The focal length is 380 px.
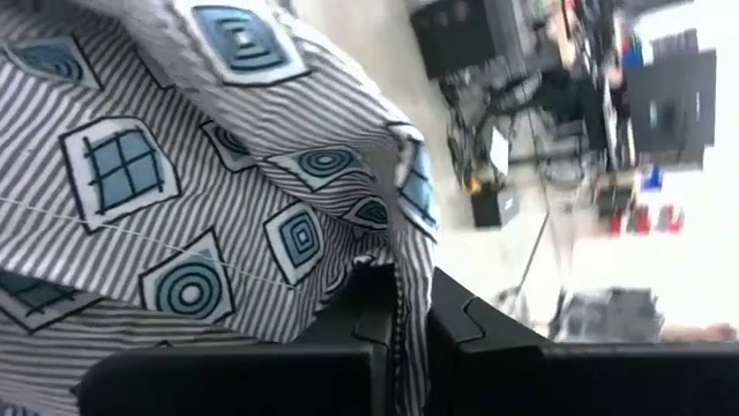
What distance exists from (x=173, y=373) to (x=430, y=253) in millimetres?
52

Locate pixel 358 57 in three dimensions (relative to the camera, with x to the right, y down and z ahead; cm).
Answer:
(-3.9, -71.9, 180.2)

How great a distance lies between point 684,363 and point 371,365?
0.030 m

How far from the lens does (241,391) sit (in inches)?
1.42

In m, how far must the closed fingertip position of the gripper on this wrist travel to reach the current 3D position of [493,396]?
0.062

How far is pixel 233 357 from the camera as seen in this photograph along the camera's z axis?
3.5cm

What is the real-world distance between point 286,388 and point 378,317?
0.105 feet

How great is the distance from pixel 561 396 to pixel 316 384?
2.4 centimetres

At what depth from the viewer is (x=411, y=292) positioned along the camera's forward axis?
0.075 meters

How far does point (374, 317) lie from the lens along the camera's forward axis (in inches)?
2.61

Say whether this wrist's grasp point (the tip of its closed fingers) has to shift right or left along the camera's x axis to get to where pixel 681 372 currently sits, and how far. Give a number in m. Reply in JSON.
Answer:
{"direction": "right", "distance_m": 0.020}

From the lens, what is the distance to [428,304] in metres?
0.072

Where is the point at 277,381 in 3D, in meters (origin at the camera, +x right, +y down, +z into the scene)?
(-0.008, 0.017, 0.036)

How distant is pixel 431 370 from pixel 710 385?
0.045 metres

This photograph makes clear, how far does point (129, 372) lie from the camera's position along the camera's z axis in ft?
0.115

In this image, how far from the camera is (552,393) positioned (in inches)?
1.45

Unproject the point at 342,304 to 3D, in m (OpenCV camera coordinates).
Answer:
(-0.005, 0.018, 0.071)

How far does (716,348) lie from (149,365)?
0.175 ft

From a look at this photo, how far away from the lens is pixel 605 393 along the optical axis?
3.7cm

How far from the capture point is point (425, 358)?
7.2 cm

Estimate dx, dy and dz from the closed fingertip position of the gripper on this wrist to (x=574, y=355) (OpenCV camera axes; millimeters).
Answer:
(9, -5, -74)
